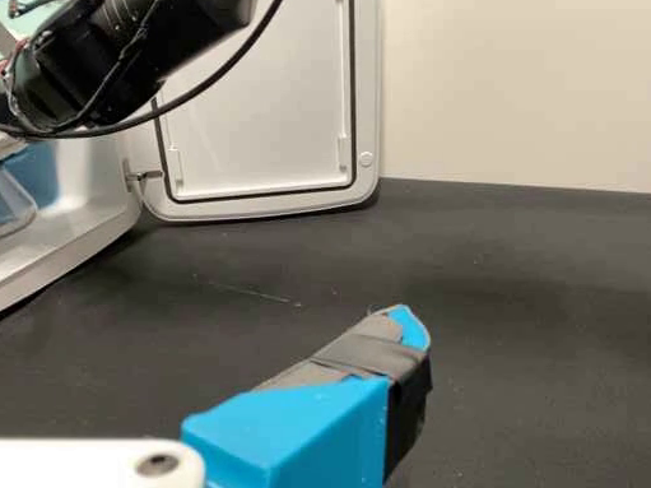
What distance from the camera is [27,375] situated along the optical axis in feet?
1.264

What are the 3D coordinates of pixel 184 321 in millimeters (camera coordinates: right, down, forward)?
(-111, 61, 444)

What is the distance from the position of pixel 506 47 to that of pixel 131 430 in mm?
568

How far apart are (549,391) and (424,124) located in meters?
0.440

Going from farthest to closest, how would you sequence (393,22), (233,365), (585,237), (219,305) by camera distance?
(393,22) → (585,237) → (219,305) → (233,365)

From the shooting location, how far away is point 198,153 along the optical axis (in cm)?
62.2

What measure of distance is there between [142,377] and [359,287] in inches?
7.65

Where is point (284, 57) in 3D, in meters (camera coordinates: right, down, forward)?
(-0.042, -0.192, 0.600)

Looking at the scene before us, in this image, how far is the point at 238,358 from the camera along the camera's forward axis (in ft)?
1.293

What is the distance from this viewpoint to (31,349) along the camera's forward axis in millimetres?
415

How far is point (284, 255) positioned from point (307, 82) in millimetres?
192

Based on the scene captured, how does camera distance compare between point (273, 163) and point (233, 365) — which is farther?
point (273, 163)

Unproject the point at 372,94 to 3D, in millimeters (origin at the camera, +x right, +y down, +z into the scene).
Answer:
(51, -162, 627)

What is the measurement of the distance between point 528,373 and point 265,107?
38.9 cm

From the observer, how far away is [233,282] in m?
0.503

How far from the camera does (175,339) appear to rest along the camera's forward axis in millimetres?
420

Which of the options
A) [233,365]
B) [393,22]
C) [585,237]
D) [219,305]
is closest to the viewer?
[233,365]

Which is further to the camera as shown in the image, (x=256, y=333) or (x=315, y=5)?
(x=315, y=5)

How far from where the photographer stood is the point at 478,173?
725mm

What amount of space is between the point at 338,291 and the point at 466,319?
0.109 meters

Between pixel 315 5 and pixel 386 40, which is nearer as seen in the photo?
pixel 315 5

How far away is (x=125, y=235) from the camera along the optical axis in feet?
2.027

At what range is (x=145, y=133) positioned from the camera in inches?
23.89
